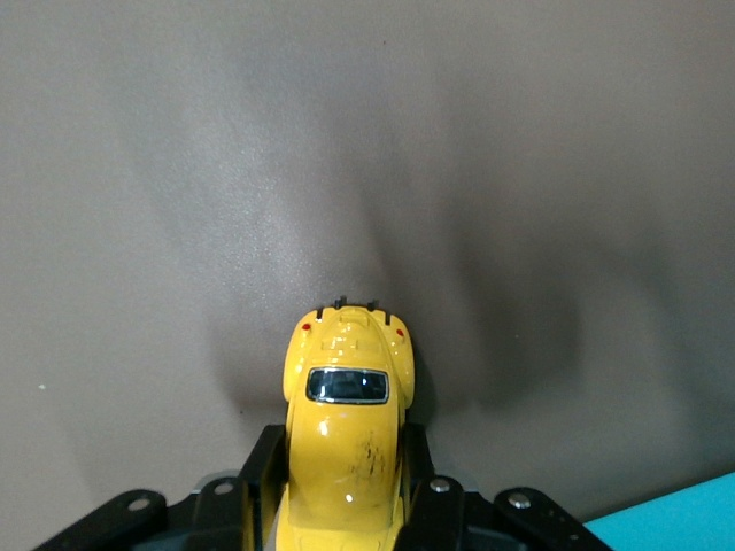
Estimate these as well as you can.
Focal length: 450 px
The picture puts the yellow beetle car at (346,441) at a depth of 0.135 m.
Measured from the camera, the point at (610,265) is 0.162 m away.
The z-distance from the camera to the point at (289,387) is 0.150 m.
